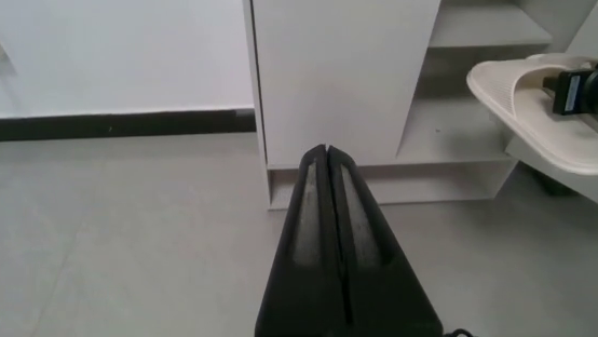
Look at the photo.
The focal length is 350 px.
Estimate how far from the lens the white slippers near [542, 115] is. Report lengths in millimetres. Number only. 337
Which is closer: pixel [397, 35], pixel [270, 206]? pixel [397, 35]
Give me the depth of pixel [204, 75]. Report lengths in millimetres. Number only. 698
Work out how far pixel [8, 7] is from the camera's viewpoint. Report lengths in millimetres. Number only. 584
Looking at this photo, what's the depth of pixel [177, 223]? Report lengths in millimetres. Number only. 653
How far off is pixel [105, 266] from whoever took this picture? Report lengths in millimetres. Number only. 596
